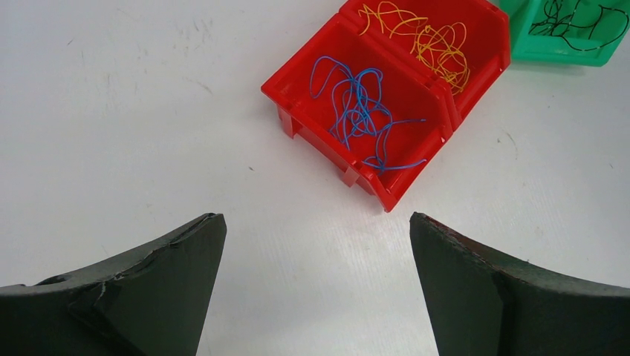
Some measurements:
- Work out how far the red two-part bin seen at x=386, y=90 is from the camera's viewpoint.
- Approximately 36.4 centimetres
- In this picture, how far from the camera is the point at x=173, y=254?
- Approximately 9.9 centimetres
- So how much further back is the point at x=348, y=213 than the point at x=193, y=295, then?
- Approximately 25.9 centimetres
